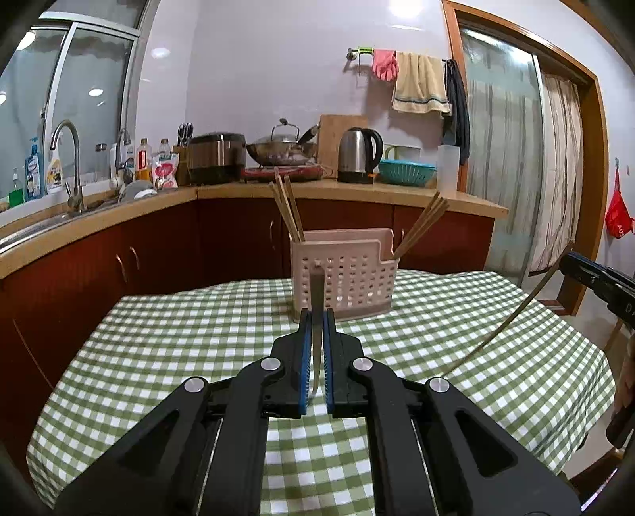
1. Report the depth value at the wooden counter at column 357, row 193. (in centimetres) Number only.
72.7
2. Which one is closer up, the pale pink perforated utensil holder at column 341, row 274 or point column 471, row 251?
pale pink perforated utensil holder at column 341, row 274
3. Could you check if the green-checked tablecloth at column 179, row 337 is closer to the camera than 10 cm? Reply YES or NO.
NO
4. Which sits closer to the camera, point column 451, row 254 or point column 333, row 109, in this frame?
point column 451, row 254
5. Please report how much more distance separates the camera from point column 206, row 90 than from point column 139, row 110. (in centimetres) Number only.
30.1
